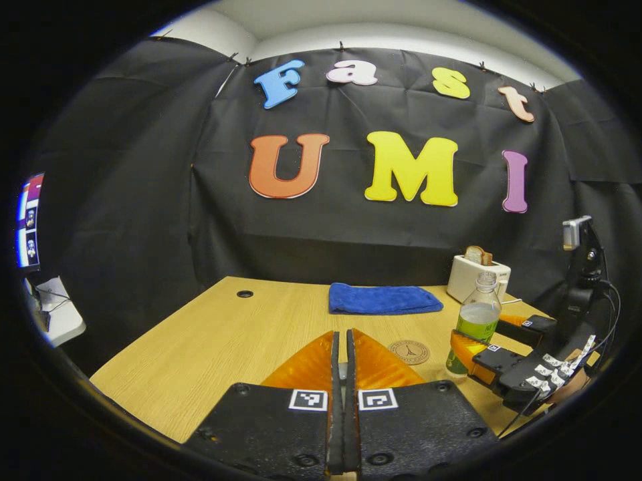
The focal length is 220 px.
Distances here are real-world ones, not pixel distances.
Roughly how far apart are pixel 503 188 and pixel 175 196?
130.0cm

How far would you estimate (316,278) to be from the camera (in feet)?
2.48

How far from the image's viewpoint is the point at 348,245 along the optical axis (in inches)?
28.39

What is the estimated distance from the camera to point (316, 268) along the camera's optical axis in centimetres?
75.1

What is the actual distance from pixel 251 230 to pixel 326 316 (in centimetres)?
45.3

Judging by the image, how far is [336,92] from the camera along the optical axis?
0.72 metres

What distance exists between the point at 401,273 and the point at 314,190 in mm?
456

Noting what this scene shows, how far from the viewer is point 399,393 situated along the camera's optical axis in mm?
59

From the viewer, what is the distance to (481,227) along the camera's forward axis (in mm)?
629

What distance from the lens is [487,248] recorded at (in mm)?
634

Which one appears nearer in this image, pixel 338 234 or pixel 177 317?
pixel 177 317

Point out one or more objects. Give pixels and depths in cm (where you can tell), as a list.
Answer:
- round cork coaster [408, 351]: 34.8 cm
- monitor [26, 220]
- folded blue cloth [384, 298]: 58.1 cm
- wooden table [213, 341]: 35.7 cm

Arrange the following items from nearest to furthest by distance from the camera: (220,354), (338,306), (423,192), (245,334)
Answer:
(220,354) → (245,334) → (338,306) → (423,192)

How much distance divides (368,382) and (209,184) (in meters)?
0.90

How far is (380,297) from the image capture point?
594 mm

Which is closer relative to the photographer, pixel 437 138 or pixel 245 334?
pixel 245 334

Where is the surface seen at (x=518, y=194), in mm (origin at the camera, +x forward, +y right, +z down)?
(559, 777, -220)

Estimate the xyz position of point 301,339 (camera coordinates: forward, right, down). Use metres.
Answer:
(0.405, -0.046, 0.236)
